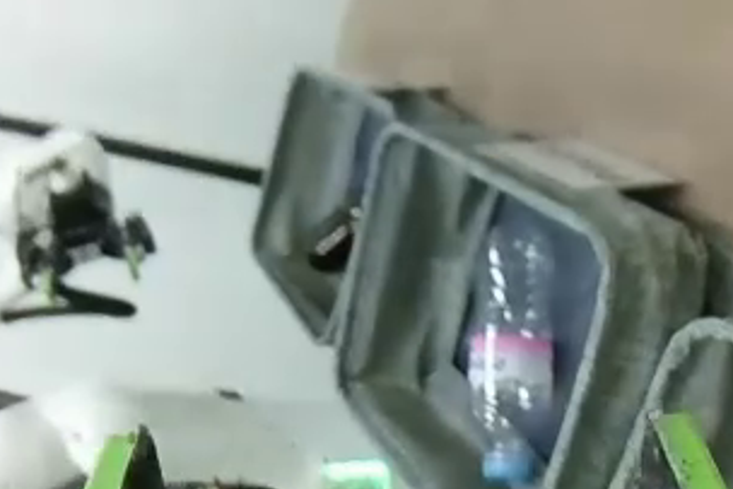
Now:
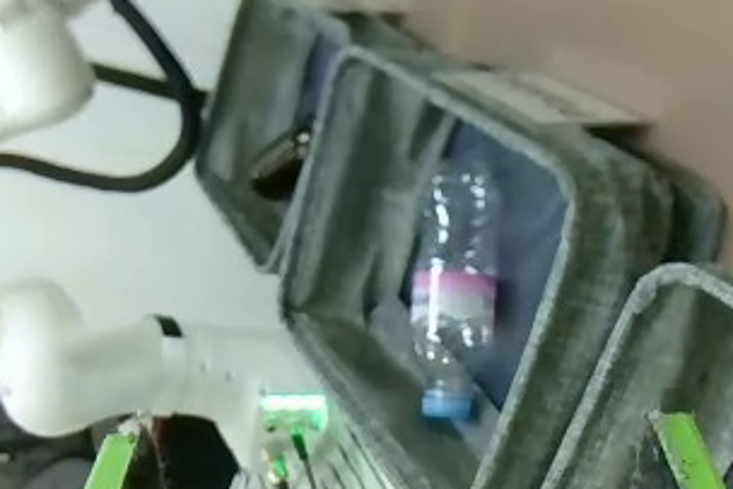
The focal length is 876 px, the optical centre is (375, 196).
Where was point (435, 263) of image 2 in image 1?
[489, 329]
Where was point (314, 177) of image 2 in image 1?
[365, 251]
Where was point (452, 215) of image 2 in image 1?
[508, 280]
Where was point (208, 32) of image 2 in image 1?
[261, 114]
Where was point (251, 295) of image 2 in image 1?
[310, 366]
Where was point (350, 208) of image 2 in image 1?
[402, 279]
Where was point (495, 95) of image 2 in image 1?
[533, 164]
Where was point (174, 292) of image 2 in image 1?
[235, 365]
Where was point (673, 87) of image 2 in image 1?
[705, 147]
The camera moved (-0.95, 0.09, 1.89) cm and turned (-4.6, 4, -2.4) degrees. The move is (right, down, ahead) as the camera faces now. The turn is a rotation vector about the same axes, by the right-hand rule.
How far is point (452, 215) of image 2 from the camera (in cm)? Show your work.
Match in image 1: (508, 280)
Lens distortion: small
Without the rotation = (508, 280) rotated by (4.6, -4, 2.4) degrees = (443, 213)
Disparity in x = 443 - 452 = -9 px, too small to triangulate
Depth ≈ 63.0 cm
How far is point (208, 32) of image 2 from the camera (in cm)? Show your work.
Match in image 1: (261, 114)
Lens distortion: small
Without the rotation = (261, 114) rotated by (4.6, -4, 2.4) degrees = (202, 35)
Disparity in x = 202 - 208 = -6 px, too small to triangulate
Depth ≈ 150.4 cm
